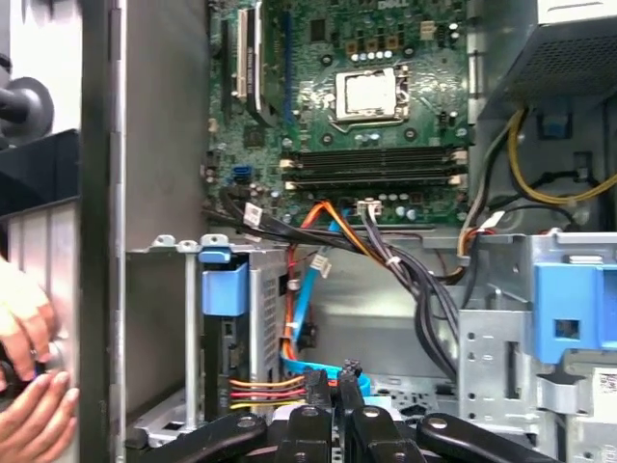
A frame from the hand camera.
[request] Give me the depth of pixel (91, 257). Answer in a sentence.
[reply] Pixel (91, 257) lies at roughly 8.9 inches from the camera.
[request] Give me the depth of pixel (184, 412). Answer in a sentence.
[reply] Pixel (184, 412) lies at roughly 10.3 inches from the camera.
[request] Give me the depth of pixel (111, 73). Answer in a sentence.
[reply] Pixel (111, 73) lies at roughly 9.0 inches from the camera.
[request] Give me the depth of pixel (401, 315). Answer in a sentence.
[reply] Pixel (401, 315) lies at roughly 14.0 inches from the camera.
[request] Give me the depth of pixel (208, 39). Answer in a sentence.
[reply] Pixel (208, 39) lies at roughly 15.2 inches from the camera.
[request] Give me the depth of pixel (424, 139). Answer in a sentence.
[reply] Pixel (424, 139) lies at roughly 13.2 inches from the camera.
